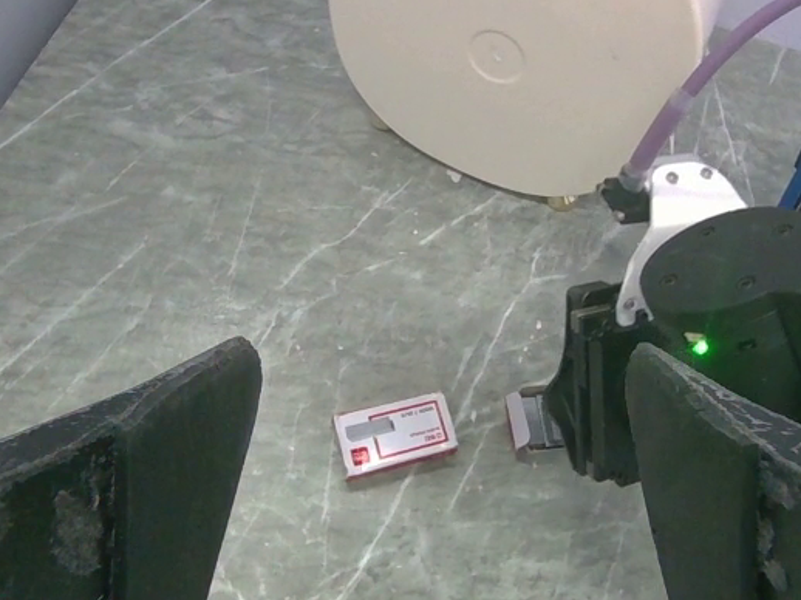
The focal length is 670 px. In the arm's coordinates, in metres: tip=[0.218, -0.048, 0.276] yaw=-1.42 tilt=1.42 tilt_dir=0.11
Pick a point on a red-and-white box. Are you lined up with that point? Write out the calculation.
Red-and-white box: pixel (399, 433)
Where the gripper would land if lowered vertically: (352, 543)
Offset right in the image: about 0.021 m
Offset up in the image: about 0.059 m
Image right, in the arm's axes = (cos(yaw), sin(yaw)) = (cos(-1.42), sin(-1.42)) = (0.150, -0.989)
Image up, in the arm's axes = (-sin(yaw), cos(yaw)) = (0.989, 0.150)
Move = offset right * image right + offset up * image up = 0.021 * (0.150, -0.989) + 0.059 * (0.989, 0.150) = (0.062, -0.012) m
Target = tip + move = (0.218, -0.048) + (0.062, -0.012) = (0.280, -0.060) m
Length of the move = sqrt(0.062^2 + (-0.012)^2) = 0.063 m
Lined up (within 0.02 m)? 0.063 >= 0.02, so no
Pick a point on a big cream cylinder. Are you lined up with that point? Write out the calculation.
Big cream cylinder: pixel (521, 10)
Where the gripper would land if lowered vertically: (352, 543)
Offset right in the image: about 0.056 m
Offset up in the image: about 0.250 m
Image right, in the arm's axes = (cos(yaw), sin(yaw)) = (cos(-1.42), sin(-1.42)) = (0.150, -0.989)
Image up, in the arm's axes = (-sin(yaw), cos(yaw)) = (0.989, 0.150)
Move = offset right * image right + offset up * image up = 0.056 * (0.150, -0.989) + 0.250 * (0.989, 0.150) = (0.256, -0.018) m
Target = tip + move = (0.218, -0.048) + (0.256, -0.018) = (0.474, -0.066) m
Length of the move = sqrt(0.256^2 + (-0.018)^2) = 0.257 m
Lined up (within 0.02 m)? 0.257 >= 0.02, so no
